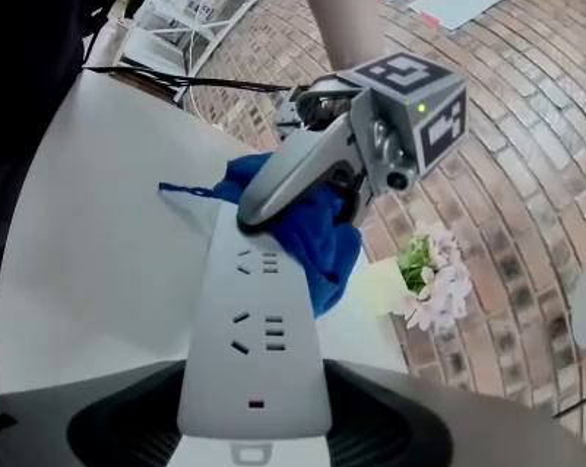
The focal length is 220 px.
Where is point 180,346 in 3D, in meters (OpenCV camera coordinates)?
(-0.067, 0.069, 0.112)

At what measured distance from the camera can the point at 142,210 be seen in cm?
13.4

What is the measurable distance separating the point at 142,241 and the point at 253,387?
115 millimetres

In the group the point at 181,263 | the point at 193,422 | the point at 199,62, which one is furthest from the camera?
the point at 199,62

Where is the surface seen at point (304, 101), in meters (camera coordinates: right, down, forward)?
(0.011, -0.102, 0.159)

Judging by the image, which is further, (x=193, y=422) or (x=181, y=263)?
(x=181, y=263)

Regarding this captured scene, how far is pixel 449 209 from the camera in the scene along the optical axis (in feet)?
1.524

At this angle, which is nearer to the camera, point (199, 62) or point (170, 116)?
point (170, 116)

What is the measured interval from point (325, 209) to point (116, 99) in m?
0.221

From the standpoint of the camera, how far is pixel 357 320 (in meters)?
0.334

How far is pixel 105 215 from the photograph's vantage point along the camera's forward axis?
11.0 cm

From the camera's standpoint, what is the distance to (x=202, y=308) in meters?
0.092

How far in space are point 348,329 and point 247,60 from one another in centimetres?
136.6

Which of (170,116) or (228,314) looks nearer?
(228,314)

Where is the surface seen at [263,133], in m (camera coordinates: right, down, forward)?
(-0.111, -0.411, 0.859)

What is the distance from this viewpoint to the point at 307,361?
3.25 inches

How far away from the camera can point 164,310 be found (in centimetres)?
11.6

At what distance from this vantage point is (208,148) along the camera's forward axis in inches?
9.44

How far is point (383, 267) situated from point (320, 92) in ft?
1.166

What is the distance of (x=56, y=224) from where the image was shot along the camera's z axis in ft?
0.266

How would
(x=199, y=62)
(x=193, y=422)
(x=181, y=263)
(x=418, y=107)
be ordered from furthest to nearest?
(x=199, y=62), (x=181, y=263), (x=418, y=107), (x=193, y=422)

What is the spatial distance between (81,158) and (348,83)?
196 millimetres

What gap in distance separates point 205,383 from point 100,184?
0.467 ft
